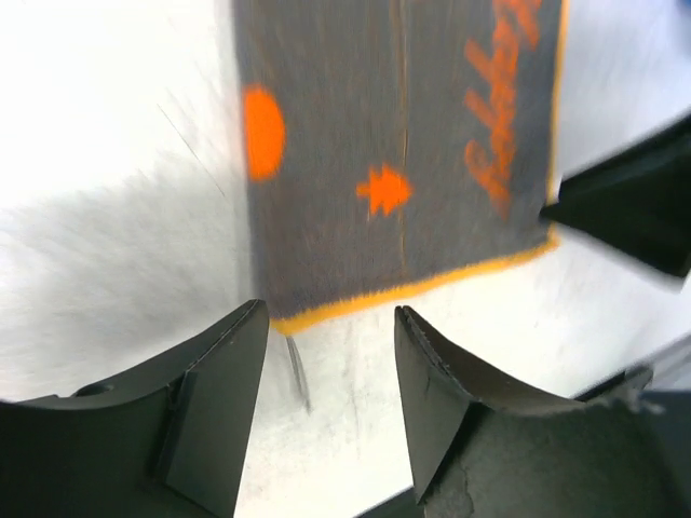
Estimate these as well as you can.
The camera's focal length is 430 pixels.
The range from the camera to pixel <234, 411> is one hundred twelve millimetres.
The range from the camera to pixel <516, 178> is three hundred nineteen millimetres.
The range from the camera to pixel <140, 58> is one hundred seventy-four millimetres.
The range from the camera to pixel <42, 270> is one hundred sixty-seven millimetres.
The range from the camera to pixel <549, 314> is three hundred seventy-four millimetres.
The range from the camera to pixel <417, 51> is two hundred forty-nine millimetres.
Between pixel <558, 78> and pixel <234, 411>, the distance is three hundred forty-five millimetres.
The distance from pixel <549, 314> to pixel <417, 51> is two hundred fifty-two millimetres.
